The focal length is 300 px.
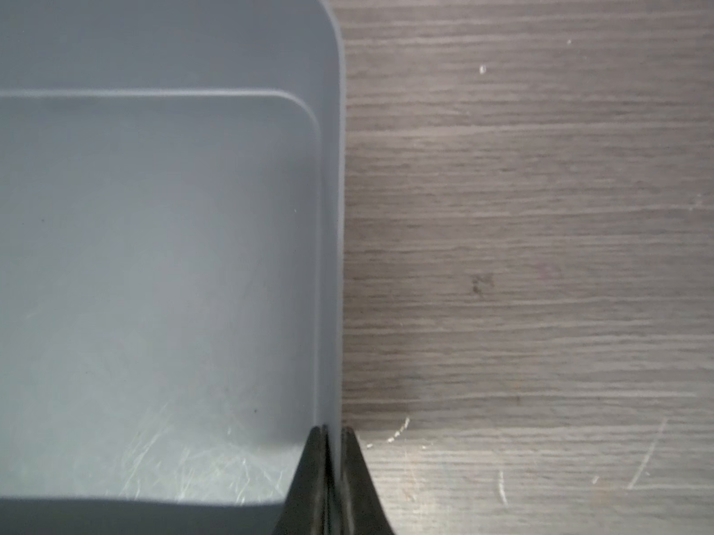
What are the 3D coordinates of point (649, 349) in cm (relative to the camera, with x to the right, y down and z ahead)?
(10.8, 2.8, 11.7)

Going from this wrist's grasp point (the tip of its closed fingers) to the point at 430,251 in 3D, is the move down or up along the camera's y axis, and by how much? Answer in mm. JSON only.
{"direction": "up", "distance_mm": 57}

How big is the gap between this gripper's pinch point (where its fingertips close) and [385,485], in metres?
0.036

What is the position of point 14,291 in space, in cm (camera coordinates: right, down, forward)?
(-13.1, 0.9, 10.7)

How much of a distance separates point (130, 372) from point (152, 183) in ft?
0.222

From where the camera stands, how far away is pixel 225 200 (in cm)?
11.2

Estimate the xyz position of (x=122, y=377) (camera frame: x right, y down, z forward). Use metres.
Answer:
(-0.089, 0.039, 0.109)

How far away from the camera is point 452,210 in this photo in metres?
0.117

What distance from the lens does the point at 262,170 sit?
0.370 ft

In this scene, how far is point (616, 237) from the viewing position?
0.118 m

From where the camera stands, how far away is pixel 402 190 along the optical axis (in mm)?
117

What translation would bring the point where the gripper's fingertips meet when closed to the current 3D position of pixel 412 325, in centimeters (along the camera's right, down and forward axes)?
(2.6, -3.0, 2.1)

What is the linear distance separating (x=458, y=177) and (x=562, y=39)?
6.3cm

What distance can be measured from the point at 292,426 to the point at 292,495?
0.151ft

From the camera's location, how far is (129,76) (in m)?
0.107

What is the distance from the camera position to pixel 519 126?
11.8 cm

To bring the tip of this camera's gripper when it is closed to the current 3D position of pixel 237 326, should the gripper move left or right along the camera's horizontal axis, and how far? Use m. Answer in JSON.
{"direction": "left", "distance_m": 0.041}

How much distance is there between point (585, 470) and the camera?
116mm

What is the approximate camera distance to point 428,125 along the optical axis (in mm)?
117

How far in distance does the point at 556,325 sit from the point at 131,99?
180mm

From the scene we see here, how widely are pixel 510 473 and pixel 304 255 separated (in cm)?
10.9

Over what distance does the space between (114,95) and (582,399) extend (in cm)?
20.6
